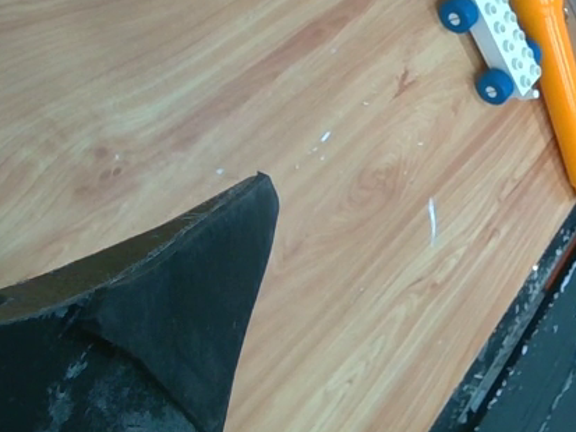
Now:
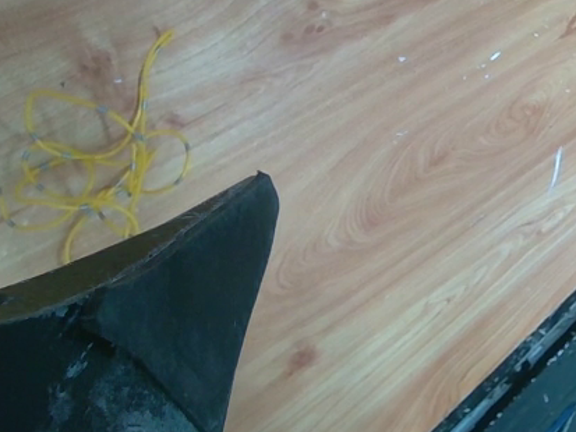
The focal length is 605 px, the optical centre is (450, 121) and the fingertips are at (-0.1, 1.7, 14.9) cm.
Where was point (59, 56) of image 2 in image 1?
out of view
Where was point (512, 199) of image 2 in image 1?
[391, 263]
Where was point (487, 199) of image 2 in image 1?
[362, 272]
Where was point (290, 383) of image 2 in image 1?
out of view
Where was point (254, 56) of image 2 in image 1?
[48, 219]
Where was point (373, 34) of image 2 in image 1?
[178, 158]
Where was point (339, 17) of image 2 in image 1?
[135, 154]
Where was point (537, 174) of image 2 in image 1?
[412, 231]
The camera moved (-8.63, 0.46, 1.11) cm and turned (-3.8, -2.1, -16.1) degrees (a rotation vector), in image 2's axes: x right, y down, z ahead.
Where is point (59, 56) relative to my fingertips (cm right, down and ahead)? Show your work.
Same point in image 1: out of view, so can't triangulate
Estimated depth ≈ 21.1 cm
Right of the camera ≈ -13.8 cm
Down from the camera ≈ -2.3 cm
From the fingertips = (right, down, depth) - fingertips = (-13.8, -2.3, 21.1) - (-0.1, 1.7, 14.9) = (-13.7, -4.0, 6.2) cm
Between the fingers? no
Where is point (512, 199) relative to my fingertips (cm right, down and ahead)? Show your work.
Same point in image 1: (391, 263)
Lens distortion: small
Without the rotation = (391, 263) rotated by (3.8, 2.1, 16.1) degrees = (383, 203)
Disparity in x = 383 - 512 = -129 px
Pixels from centre = 383 - 450 = -67 px
Depth = (focal length * move right - pixels from centre * move ahead) / disparity = (605 * (-8.63) - (-67) * 1.11) / (-129) = (-5221.15 - (-74.37)) / (-129) = -5146.78 / (-129) = 39.9 cm
Right of the camera = (x - centre x) * depth / focal length = (512 - 450) * 39.9 / 605 = 4.1 cm
Down from the camera = (y - centre y) * depth / focal length = (199 - 121) * 39.9 / 605 = 5.1 cm
From the fingertips = (right, down, depth) - fingertips = (4.1, 5.1, 39.9) - (-0.1, 1.7, 14.9) = (4.2, 3.4, 25.0) cm
Between the fingers? no
